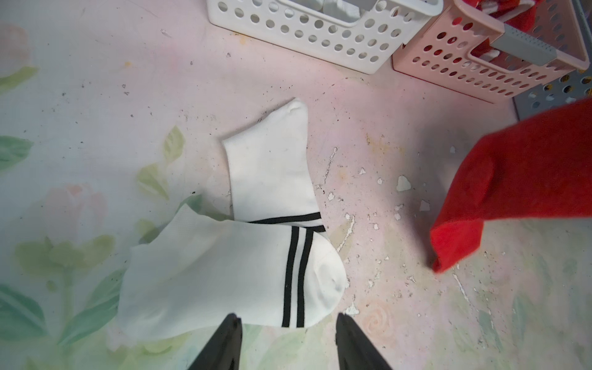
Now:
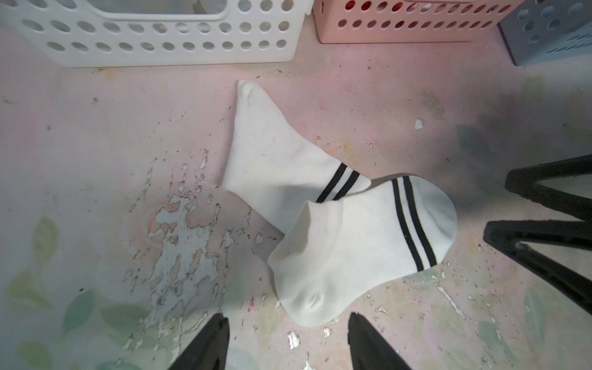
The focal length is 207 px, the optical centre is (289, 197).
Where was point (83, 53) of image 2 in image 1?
[237, 18]
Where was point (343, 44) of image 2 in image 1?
[408, 75]
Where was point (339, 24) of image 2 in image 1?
[414, 59]
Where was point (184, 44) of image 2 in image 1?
[310, 36]
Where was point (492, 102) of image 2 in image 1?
hidden
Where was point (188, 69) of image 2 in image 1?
[298, 56]
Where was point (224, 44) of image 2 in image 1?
[336, 46]
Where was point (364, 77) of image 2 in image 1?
[419, 103]
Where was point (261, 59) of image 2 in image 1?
[353, 66]
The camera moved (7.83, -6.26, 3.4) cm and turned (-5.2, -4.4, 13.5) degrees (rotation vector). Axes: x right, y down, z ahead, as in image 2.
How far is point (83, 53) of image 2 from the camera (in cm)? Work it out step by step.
In image 1: (237, 18)
Lens distortion: small, but non-square pixels can throw off triangulation
Estimated depth ≈ 15.2 cm
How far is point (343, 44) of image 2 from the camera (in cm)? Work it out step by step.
In image 1: (408, 75)
Lens distortion: small, but non-square pixels can throw off triangulation
Estimated depth ≈ 20.9 cm
